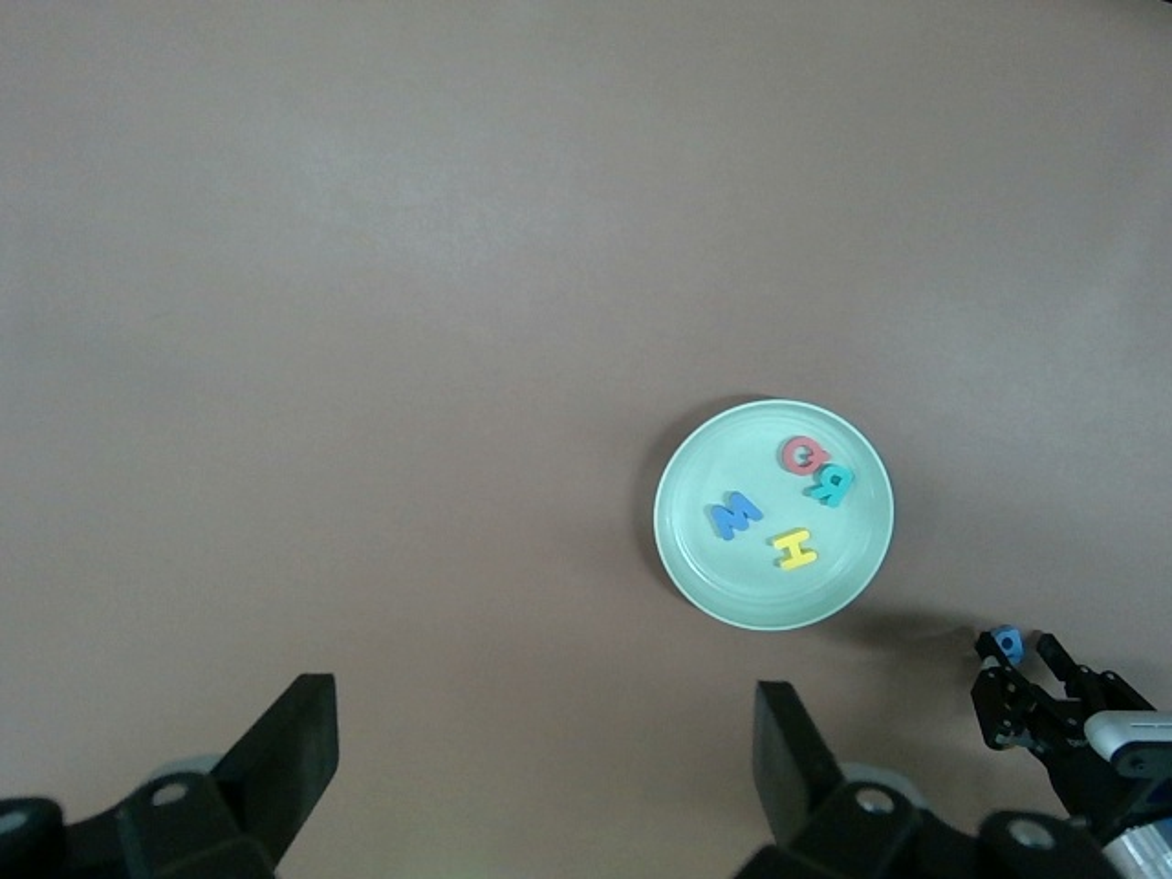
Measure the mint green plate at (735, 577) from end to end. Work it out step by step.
Real size ≈ 19.8 cm
Opposite edges: (654, 514), (892, 514)
Size in the image = 892 - 654 = 238 px
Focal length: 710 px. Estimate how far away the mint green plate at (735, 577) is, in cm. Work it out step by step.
Distance from the camera = focal length * real size / size in the image = 710 * 19.8 / 238 = 59.1 cm
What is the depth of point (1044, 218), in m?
0.57
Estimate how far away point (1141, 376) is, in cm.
58.9
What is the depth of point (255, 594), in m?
0.65
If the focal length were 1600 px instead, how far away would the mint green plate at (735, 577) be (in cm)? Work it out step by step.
Distance from the camera = focal length * real size / size in the image = 1600 * 19.8 / 238 = 133.1 cm
